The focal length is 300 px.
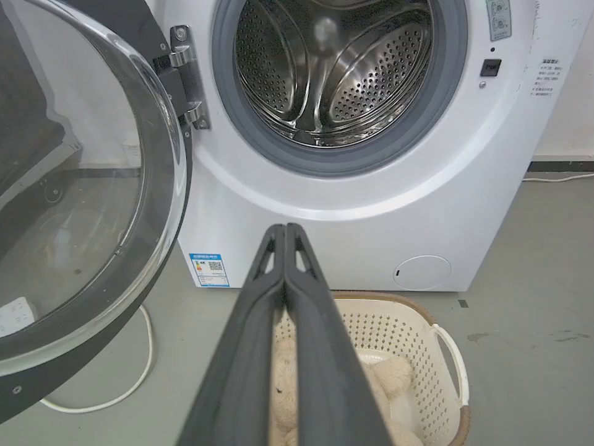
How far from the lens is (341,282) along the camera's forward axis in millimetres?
659

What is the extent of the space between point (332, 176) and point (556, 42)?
0.336 meters

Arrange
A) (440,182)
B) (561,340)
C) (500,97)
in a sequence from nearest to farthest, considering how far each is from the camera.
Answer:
(500,97) → (440,182) → (561,340)

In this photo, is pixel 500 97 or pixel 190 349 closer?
pixel 500 97

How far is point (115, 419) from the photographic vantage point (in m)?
0.527

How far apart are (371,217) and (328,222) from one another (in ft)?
0.253

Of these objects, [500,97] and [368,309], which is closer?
[500,97]

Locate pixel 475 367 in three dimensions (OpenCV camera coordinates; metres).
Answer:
(0.334, 0.271, 0.566)

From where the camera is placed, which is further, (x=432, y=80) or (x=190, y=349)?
(x=190, y=349)

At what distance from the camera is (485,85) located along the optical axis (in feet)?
1.325

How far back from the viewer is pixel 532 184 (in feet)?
3.286

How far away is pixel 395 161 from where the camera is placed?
1.599 ft

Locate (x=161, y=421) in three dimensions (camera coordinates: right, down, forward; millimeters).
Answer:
(-236, 346, 521)

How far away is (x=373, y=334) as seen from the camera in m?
0.561

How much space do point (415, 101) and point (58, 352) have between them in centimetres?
50.9

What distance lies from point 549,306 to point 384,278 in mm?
377

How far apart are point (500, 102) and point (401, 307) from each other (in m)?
0.343

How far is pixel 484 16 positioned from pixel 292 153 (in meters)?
0.311

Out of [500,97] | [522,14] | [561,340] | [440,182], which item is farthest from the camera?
[561,340]

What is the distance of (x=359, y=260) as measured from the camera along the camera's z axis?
0.611 metres

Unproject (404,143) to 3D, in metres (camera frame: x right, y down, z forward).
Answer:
(0.166, -0.123, 0.465)

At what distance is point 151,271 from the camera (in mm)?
300

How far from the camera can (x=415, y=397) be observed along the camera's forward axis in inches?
19.69
